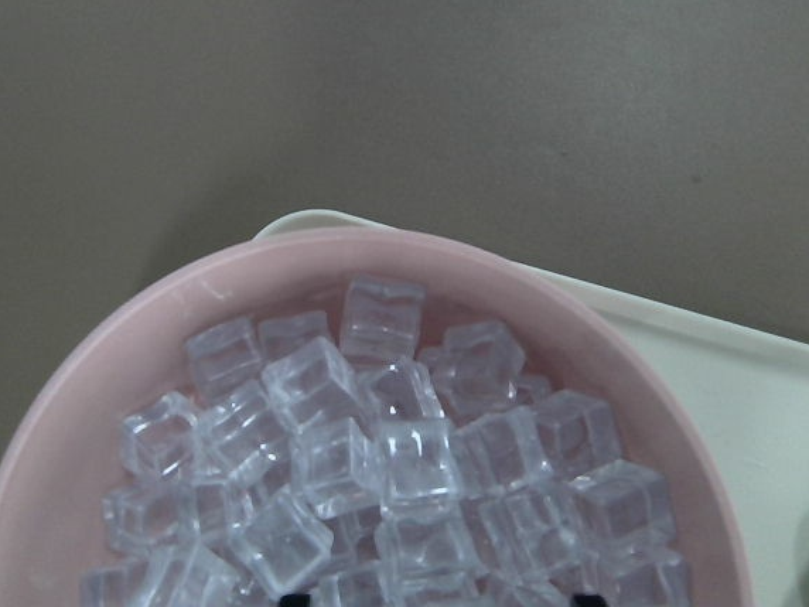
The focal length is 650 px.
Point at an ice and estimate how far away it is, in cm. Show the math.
Pixel: (577, 433)
Endpoints: (561, 391), (593, 467)
Size in pixels = sqrt((593 - 561)^2 + (467 - 391)^2) = 82 px
True size: about 2.5 cm
Depth = focal length * true size / size in pixels = 650 * 2.5 / 82 = 19.8 cm
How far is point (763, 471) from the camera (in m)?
0.26
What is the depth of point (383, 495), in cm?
19.3
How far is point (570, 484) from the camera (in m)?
0.19
